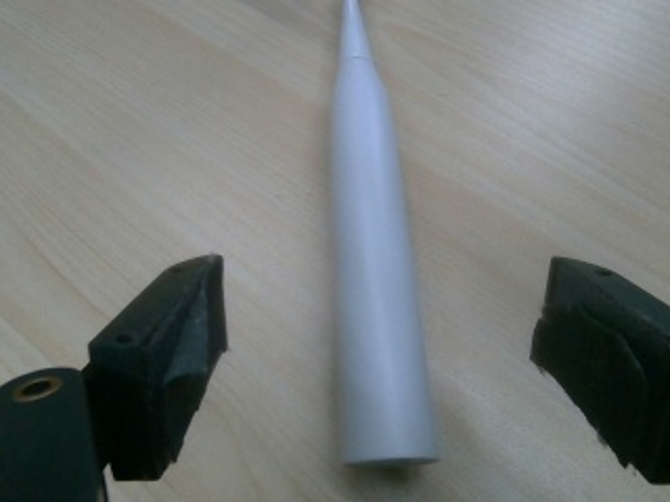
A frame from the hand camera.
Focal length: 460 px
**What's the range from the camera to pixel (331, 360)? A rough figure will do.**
15 cm

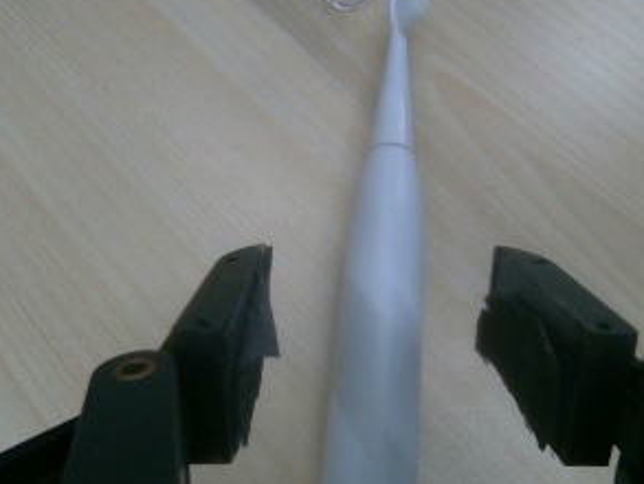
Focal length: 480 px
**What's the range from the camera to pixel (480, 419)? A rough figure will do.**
15 cm

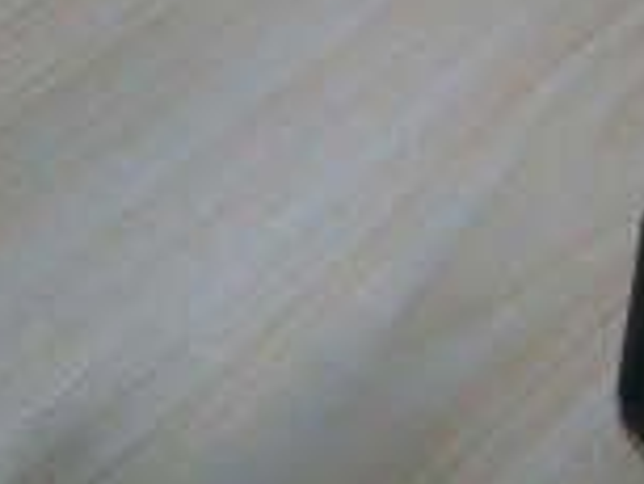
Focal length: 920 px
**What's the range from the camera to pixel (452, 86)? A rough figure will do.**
16 cm

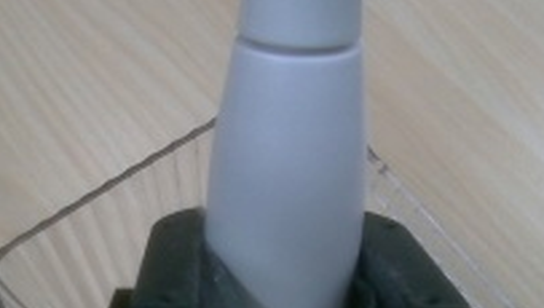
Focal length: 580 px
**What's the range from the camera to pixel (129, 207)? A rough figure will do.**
15 cm

